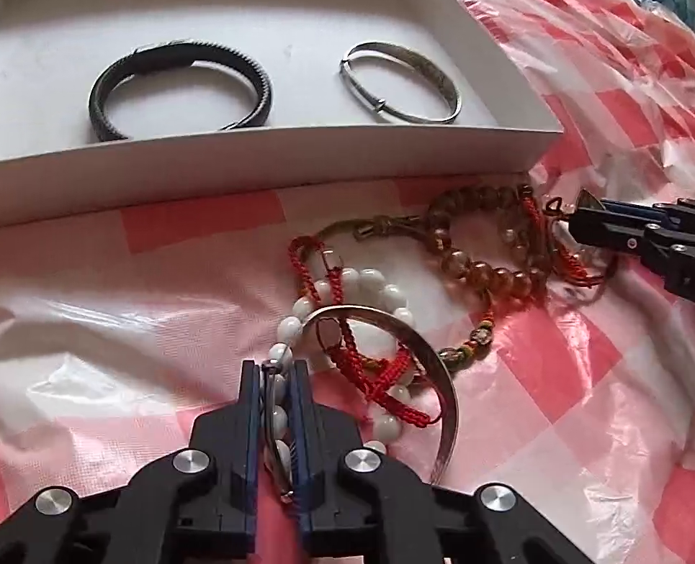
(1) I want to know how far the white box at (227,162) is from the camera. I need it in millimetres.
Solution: 139mm
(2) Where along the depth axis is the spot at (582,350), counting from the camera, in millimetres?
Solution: 166mm
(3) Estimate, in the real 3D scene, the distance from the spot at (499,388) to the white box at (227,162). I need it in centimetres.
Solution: 12.2cm
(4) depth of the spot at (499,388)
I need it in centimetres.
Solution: 14.9cm
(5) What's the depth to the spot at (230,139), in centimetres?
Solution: 13.2cm
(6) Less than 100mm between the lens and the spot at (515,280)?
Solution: No
